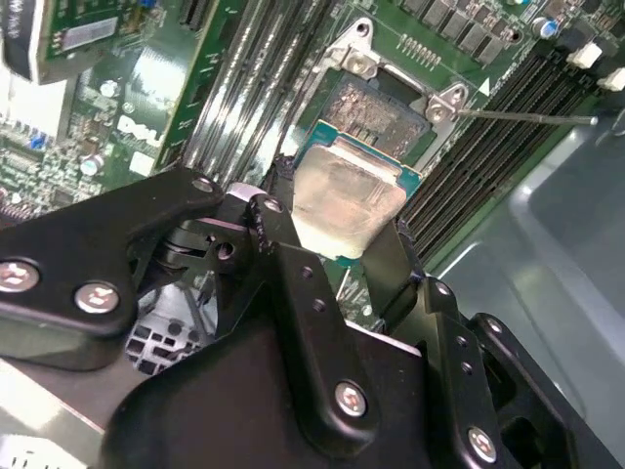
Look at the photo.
direct distance the thin locking lever at pixel <527, 117>–pixel <46, 59> ... 19.9 centimeters.
the cpu at pixel <347, 200> camera depth ... 14.6 centimeters.
the thin locking lever at pixel <527, 117> camera distance ... 18.7 centimeters.
pixel <238, 313> depth from viewpoint ... 9.7 centimeters.
camera depth of pixel <522, 274> ... 19.0 centimeters.
pixel <604, 347> rearward offset from pixel <46, 59> ... 2.5 centimeters.
depth at pixel <601, 361> ... 14.1 centimeters.
pixel <572, 25> camera distance ... 16.6 centimeters.
